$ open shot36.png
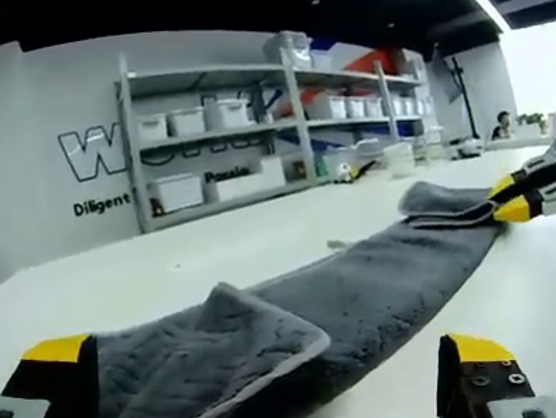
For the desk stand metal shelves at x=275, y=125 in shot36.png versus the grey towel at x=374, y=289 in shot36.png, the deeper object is the desk stand metal shelves.
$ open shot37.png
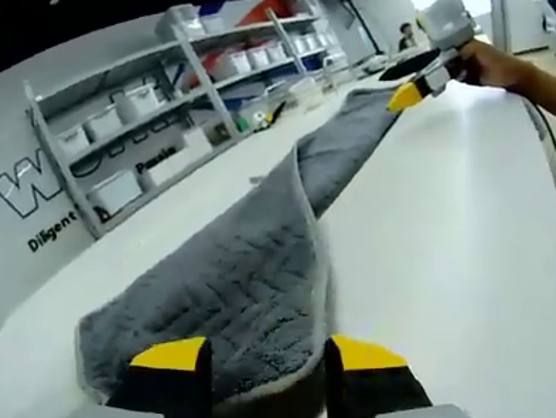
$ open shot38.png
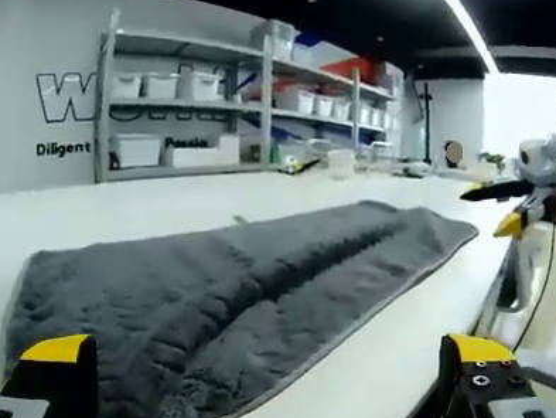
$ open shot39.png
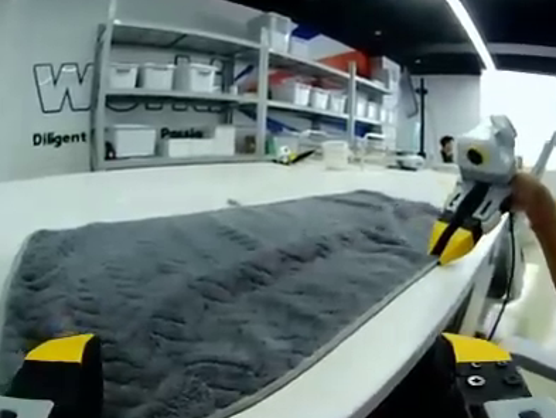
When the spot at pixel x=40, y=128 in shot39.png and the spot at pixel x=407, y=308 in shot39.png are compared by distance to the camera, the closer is the spot at pixel x=407, y=308 in shot39.png.
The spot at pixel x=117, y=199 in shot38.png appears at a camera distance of 0.7m.
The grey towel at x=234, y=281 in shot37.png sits 0.2m from the camera.
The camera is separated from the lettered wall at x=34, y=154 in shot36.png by 1.9m.
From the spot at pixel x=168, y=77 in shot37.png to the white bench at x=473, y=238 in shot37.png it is 3.5m.
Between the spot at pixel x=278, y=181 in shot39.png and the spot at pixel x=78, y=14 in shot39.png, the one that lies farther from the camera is the spot at pixel x=78, y=14 in shot39.png.
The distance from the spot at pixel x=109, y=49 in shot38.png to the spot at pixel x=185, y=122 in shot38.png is 1.2m.
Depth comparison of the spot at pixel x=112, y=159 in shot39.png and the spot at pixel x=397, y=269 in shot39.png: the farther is the spot at pixel x=112, y=159 in shot39.png.
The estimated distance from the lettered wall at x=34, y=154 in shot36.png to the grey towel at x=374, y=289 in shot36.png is 2.8m.
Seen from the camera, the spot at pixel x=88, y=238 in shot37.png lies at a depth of 2.3m.
